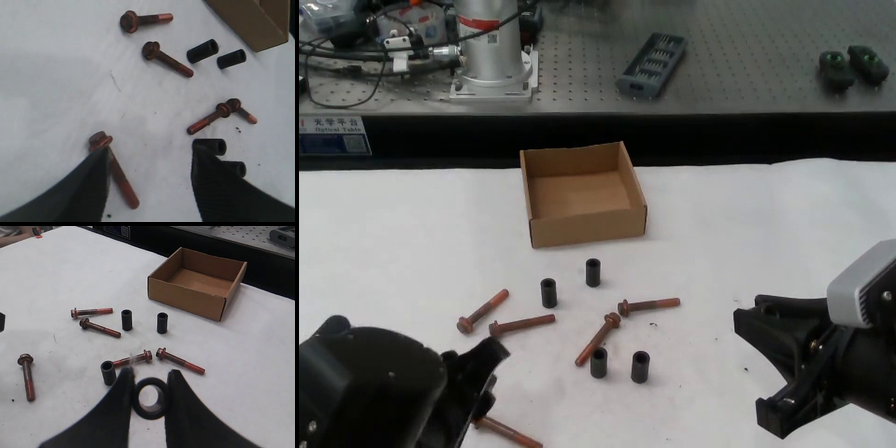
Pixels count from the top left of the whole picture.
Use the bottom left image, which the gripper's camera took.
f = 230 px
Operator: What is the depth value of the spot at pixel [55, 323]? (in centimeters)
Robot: 38.5 cm
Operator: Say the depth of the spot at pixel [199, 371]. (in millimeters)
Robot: 311 mm
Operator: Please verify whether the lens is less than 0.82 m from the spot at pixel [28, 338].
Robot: yes
